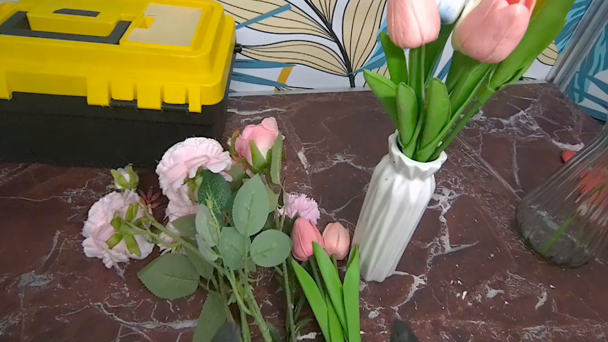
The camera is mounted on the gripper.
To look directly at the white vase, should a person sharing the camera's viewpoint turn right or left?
right

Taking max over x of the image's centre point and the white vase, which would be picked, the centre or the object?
the object

